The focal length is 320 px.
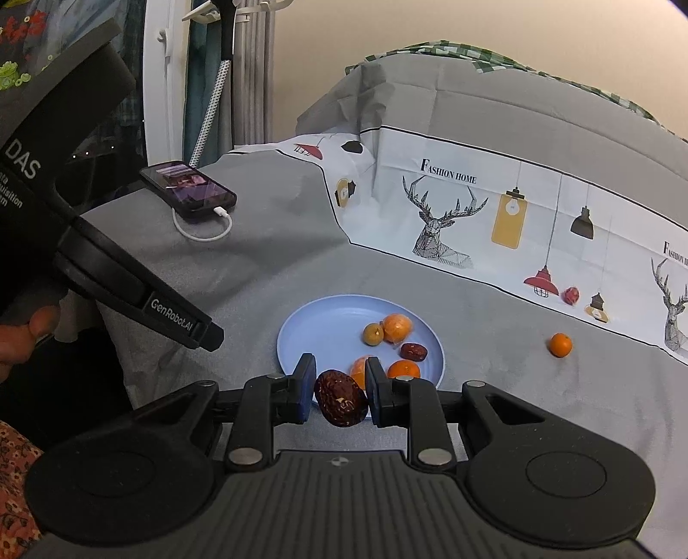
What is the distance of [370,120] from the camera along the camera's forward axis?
0.708m

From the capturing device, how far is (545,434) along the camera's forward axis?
2.25 inches

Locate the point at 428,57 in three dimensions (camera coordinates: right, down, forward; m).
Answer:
(0.210, -0.563, 0.616)

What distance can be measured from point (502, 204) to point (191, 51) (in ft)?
3.164

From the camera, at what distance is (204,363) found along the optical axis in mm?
338

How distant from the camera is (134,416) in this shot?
2.60 inches

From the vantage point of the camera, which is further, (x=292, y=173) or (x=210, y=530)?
(x=292, y=173)

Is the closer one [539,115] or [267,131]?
[539,115]

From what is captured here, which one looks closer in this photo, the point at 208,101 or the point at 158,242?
the point at 158,242

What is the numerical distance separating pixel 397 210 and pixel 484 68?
0.419 meters

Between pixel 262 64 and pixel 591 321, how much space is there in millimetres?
1187

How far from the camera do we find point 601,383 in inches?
13.79

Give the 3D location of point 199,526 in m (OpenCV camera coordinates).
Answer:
(-0.022, 0.037, 0.036)

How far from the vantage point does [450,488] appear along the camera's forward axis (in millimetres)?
47

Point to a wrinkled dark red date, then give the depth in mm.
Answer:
(341, 403), 119 mm

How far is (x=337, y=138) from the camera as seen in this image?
28.88 inches

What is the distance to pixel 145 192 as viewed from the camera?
0.366 m

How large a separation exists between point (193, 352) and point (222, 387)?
0.212 ft
